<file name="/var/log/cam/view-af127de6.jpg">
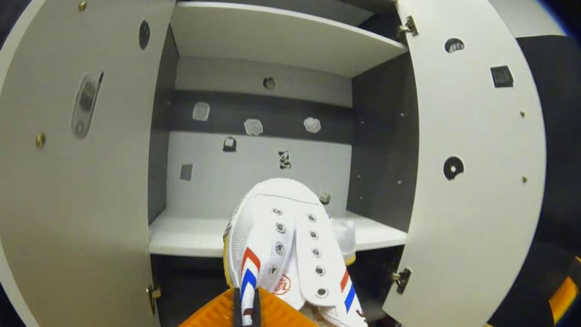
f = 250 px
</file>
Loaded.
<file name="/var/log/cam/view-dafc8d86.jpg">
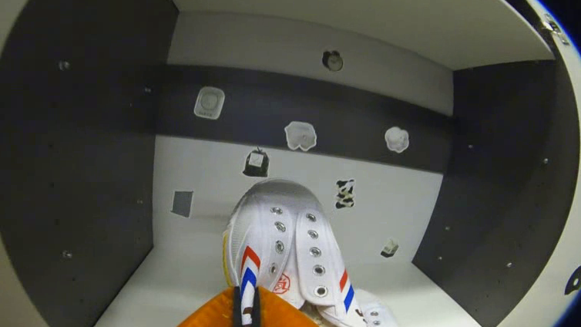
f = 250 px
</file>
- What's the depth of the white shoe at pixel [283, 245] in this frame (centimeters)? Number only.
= 15.6
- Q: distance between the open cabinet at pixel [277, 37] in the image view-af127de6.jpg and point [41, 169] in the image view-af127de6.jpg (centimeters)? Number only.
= 53.0
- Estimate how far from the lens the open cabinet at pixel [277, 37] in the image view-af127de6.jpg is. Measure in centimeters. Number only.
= 48.4
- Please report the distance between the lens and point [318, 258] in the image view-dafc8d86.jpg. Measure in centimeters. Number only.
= 15.3
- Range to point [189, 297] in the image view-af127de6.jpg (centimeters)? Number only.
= 39.5
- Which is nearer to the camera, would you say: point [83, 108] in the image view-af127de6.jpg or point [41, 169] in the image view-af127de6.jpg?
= point [41, 169] in the image view-af127de6.jpg
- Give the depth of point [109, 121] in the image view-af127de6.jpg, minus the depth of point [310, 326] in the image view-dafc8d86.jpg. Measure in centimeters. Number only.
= 7.4
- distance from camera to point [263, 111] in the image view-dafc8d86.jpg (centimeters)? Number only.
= 36.6
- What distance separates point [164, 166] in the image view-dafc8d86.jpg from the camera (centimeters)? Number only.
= 34.6
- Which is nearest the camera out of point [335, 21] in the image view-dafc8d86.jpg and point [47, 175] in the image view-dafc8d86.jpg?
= point [47, 175] in the image view-dafc8d86.jpg
